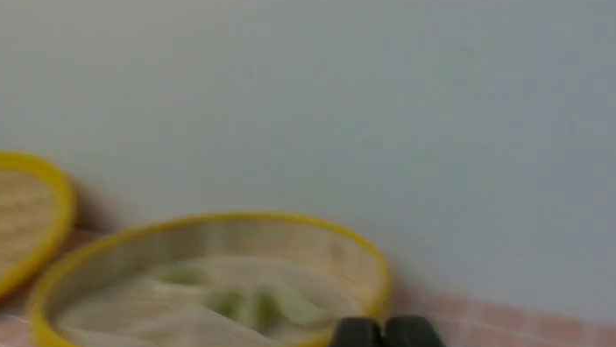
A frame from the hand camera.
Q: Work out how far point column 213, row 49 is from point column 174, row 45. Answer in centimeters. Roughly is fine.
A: roughly 4 centimeters
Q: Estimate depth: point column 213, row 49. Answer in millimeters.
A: It's 720 millimeters away.
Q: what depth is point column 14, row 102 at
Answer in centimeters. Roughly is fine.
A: Looks like 84 centimeters.
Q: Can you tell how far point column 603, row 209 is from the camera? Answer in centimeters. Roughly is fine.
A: It's about 63 centimeters away.
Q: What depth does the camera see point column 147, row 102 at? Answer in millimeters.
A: Depth: 774 millimeters.
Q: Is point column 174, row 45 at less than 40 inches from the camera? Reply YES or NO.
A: YES.
